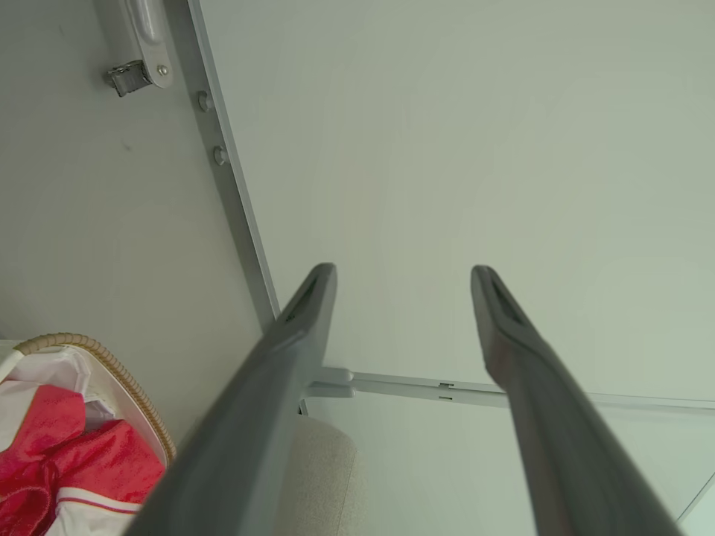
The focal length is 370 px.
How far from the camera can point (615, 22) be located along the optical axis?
39.5 cm

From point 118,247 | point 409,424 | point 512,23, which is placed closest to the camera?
point 512,23

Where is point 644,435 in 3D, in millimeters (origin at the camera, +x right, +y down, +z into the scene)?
(668, 393, 782)

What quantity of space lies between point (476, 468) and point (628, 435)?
1.347ft

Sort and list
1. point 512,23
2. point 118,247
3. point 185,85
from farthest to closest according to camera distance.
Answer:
1. point 185,85
2. point 118,247
3. point 512,23

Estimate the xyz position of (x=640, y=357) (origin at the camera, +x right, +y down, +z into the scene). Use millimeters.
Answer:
(563, 180, 670)

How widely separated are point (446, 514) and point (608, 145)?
3.985ft

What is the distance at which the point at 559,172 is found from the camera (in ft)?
1.695

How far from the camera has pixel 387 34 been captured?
47.8 cm

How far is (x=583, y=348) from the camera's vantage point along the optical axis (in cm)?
69.9

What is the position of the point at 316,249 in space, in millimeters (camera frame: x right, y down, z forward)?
(-78, -36, 718)

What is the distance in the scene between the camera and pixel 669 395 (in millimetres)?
708

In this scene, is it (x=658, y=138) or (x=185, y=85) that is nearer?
(x=658, y=138)

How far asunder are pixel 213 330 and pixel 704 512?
137.0 centimetres

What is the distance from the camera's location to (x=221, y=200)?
72.7 centimetres

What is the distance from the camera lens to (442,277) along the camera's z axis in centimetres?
68.7

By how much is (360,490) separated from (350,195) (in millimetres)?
503

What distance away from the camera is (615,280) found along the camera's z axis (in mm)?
589

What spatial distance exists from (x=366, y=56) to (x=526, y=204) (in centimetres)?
33.0

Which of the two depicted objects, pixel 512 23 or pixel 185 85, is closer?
pixel 512 23

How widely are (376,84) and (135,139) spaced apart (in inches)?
13.79

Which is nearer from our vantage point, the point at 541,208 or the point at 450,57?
the point at 450,57

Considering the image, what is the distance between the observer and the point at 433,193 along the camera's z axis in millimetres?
594
